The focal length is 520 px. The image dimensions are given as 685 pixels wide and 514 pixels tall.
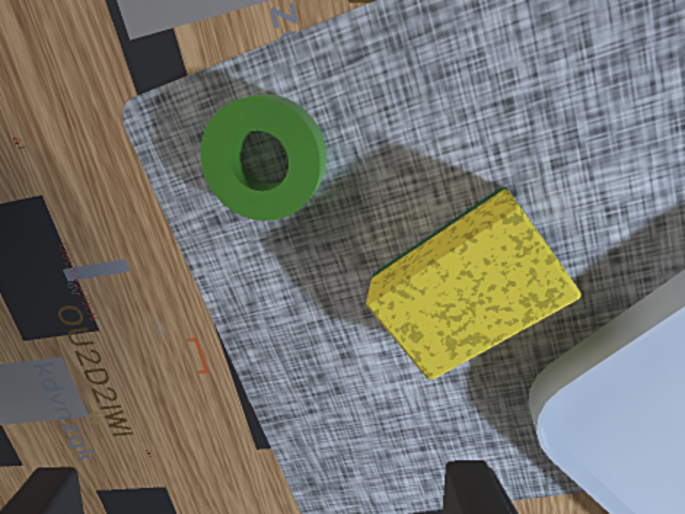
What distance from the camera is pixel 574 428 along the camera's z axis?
12.67 inches

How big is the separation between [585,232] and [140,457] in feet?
1.144

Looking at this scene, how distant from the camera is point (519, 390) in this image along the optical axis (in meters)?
0.321

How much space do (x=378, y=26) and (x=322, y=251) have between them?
0.408 feet

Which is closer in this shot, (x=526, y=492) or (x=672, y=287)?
(x=672, y=287)

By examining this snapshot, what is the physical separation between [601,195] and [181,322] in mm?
262

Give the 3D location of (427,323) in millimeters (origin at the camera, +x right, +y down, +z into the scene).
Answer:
(44, 35, 269)

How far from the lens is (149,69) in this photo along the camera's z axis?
0.283 metres

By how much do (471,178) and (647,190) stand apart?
8.8 centimetres

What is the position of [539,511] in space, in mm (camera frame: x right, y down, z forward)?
(135, 175, 353)

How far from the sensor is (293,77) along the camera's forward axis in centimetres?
27.3

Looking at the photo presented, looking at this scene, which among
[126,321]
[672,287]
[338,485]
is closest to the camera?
[672,287]

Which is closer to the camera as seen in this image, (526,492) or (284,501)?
(526,492)

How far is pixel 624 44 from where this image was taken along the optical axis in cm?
24.7

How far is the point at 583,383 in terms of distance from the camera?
310mm

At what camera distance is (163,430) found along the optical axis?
14.83 inches

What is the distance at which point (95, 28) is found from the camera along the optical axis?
0.279m
